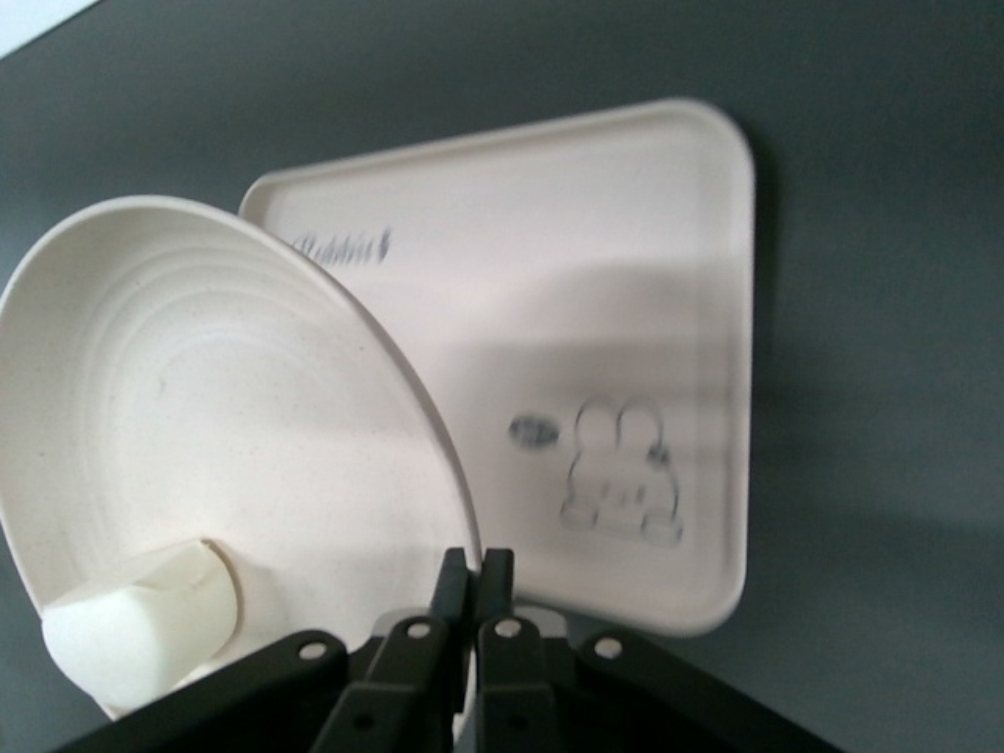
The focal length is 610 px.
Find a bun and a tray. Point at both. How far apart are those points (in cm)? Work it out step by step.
Bun: pixel (145, 620), depth ≈ 20.8 cm
Tray: pixel (628, 283), depth ≈ 26.3 cm
Offset across the image ≈ 21.7 cm
Depth offset = 26.3 − 20.8 = 5.5 cm
Total distance = √(offset across the image² + depth offset²) = √(21.7² + 5.5²) = 22.4 cm
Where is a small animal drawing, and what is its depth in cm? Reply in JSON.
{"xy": [623, 476], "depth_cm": 27.8}
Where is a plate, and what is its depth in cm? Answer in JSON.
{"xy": [189, 394], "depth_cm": 19.9}
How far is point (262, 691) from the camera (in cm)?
10.1
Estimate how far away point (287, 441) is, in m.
0.191
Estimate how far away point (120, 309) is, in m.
0.191
